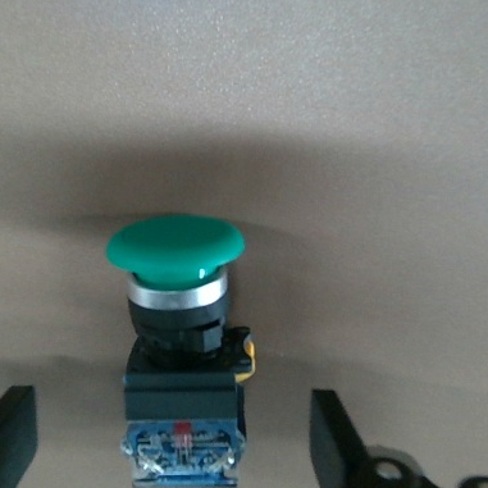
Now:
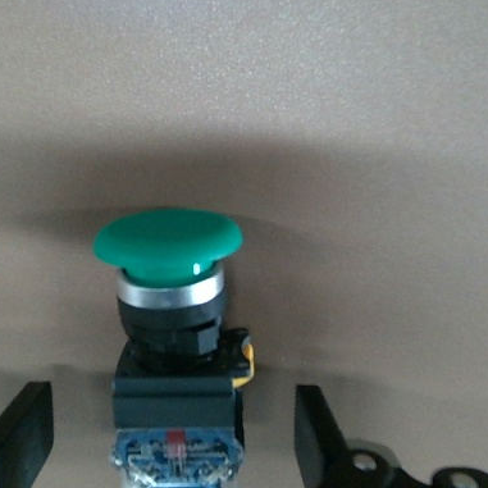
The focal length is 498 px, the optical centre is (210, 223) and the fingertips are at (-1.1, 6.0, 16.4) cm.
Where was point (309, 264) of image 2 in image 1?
[306, 265]
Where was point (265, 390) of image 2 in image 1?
[264, 380]
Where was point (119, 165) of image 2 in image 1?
[127, 172]
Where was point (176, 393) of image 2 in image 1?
[183, 388]
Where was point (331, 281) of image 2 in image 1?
[327, 281]
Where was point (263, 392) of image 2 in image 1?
[262, 382]
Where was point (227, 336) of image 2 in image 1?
[230, 334]
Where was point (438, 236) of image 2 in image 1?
[428, 241]
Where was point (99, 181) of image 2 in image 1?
[105, 180]
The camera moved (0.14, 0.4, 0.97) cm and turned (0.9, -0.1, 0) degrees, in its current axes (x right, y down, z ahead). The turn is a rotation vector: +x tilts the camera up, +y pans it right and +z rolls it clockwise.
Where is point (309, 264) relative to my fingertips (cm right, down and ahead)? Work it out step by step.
Same point in image 1: (306, 265)
Lens distortion: small
Without the rotation = (306, 265) rotated by (-0.9, 0.1, 0) degrees = (307, 273)
Parallax in y = 273 − 264 = 9 px, too small to triangulate
Depth ≈ 15.0 cm
Right of the camera = (x − centre x) × depth ÷ focal length = (309 − 210) × 15.0 ÷ 498 = 3.0 cm
Down from the camera = (y − centre y) × depth ÷ focal length = (264 − 223) × 15.0 ÷ 498 = 1.2 cm
From the fingertips = (right, down, depth) − fingertips = (3.0, 1.2, 15.0) − (-1.1, 6.0, 16.4) = (4.1, -4.8, -1.4) cm
Is that point where the fingertips would close? no
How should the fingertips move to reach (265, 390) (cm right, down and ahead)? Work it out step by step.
Same point in image 1: (264, 380)
Lens distortion: small
Without the rotation = (264, 380) rotated by (-0.9, 0.1, 0) degrees = (265, 389)
Parallax in y = 389 − 390 = -1 px, too small to triangulate
Depth ≈ 16.0 cm
Right of the camera = (x − centre x) × depth ÷ focal length = (265 − 210) × 16.0 ÷ 498 = 1.8 cm
Down from the camera = (y − centre y) × depth ÷ focal length = (390 − 223) × 16.0 ÷ 498 = 5.4 cm
From the fingertips = (right, down, depth) − fingertips = (1.8, 5.4, 16.0) − (-1.1, 6.0, 16.4) = (2.9, -0.6, -0.4) cm
Is that point where the fingertips would close? maybe
